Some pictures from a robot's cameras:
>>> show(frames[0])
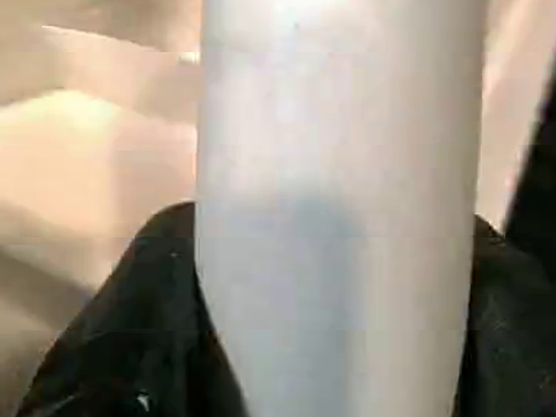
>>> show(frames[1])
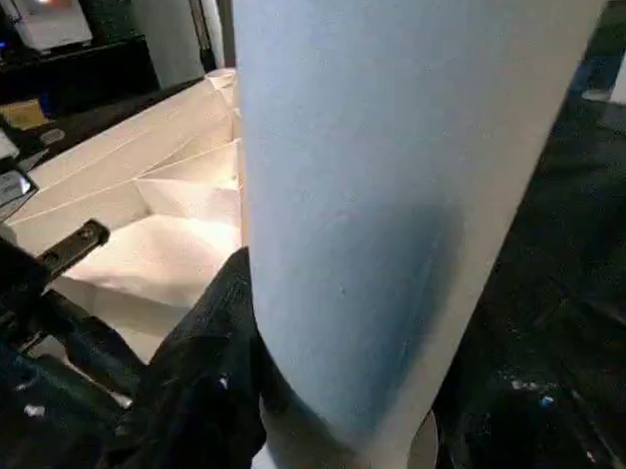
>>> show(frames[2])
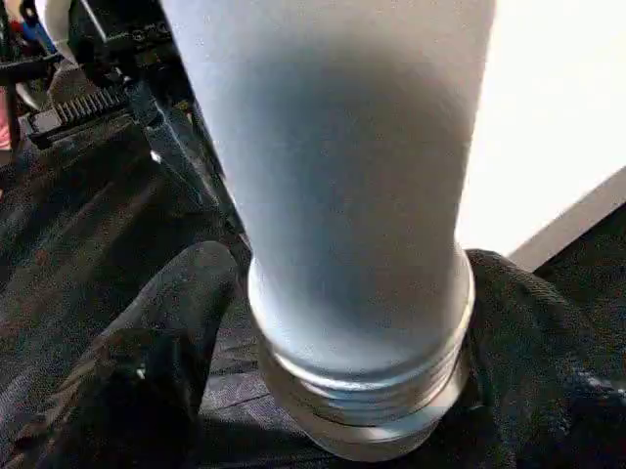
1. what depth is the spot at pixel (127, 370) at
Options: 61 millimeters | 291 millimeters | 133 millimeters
61 millimeters
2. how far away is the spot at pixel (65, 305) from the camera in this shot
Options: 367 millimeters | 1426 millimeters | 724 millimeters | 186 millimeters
186 millimeters
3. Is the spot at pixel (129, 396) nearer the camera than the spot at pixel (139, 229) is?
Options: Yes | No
Yes
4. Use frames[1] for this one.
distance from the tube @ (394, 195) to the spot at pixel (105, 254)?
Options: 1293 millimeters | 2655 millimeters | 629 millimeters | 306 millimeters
306 millimeters
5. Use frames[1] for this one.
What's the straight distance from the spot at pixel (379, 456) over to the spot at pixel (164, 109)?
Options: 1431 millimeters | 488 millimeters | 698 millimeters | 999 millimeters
488 millimeters
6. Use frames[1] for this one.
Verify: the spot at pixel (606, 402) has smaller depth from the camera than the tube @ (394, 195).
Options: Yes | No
No
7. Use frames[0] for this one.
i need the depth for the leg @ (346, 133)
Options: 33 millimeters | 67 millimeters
67 millimeters
